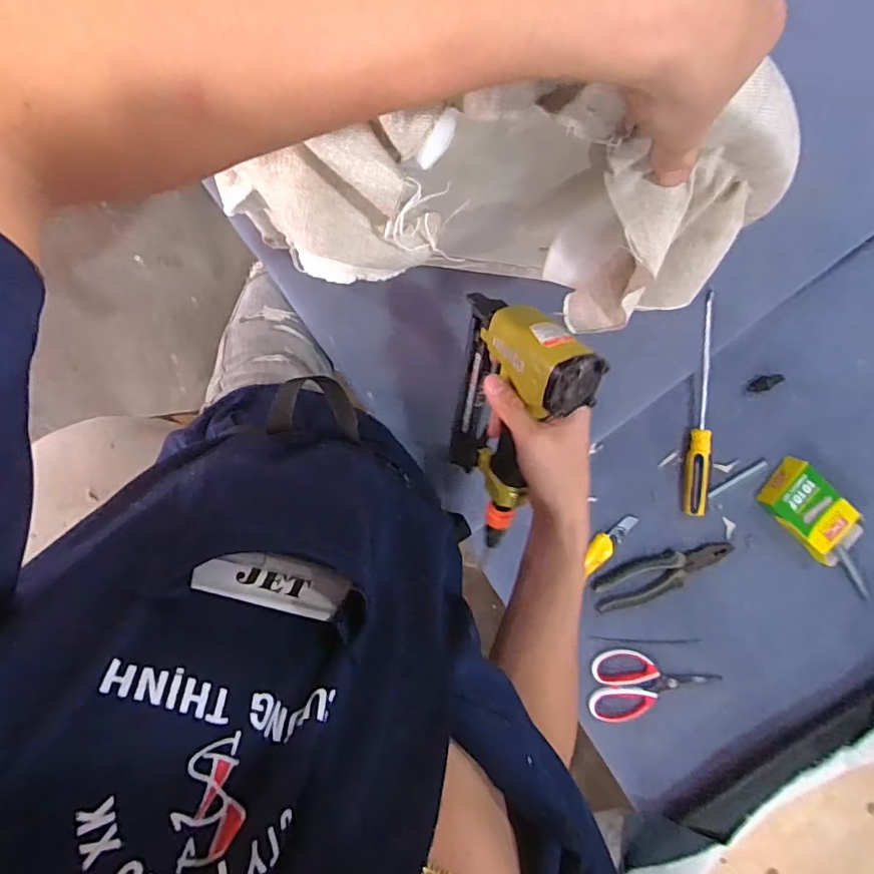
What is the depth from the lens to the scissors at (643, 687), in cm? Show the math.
Edges: (589, 665), (722, 678)
Real span across the line of sight ≈ 19.1 cm
Apparent span = √((722 − 589)² + (678 − 665)²) = 134 px
Focal length ≈ 560 px
Depth = focal length × real span / apparent span = 560 × 19.1 / 134 = 79.8 cm
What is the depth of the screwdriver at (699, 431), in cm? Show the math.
Edges: (708, 289), (693, 516)
Real span across the line of sight ≈ 29.9 cm
Apparent span = √((708 − 693)² + (516 − 289)²) = 227 px
Depth = focal length × real span / apparent span = 560 × 29.9 / 227 = 73.8 cm
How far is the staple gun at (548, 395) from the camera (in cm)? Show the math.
Edges: (520, 304), (491, 546)
Real span across the line of sight ≈ 21.8 cm
Apparent span = √((520 − 491)² + (546 − 304)²) = 244 px
Depth = focal length × real span / apparent span = 560 × 21.8 / 244 = 50.0 cm
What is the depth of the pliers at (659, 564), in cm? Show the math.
Edges: (591, 590), (733, 548)
Real span across the line of sight ≈ 20.5 cm
Apparent span = √((733 − 591)² + (590 − 548)²) = 148 px
Depth = focal length × real span / apparent span = 560 × 20.5 / 148 = 77.6 cm
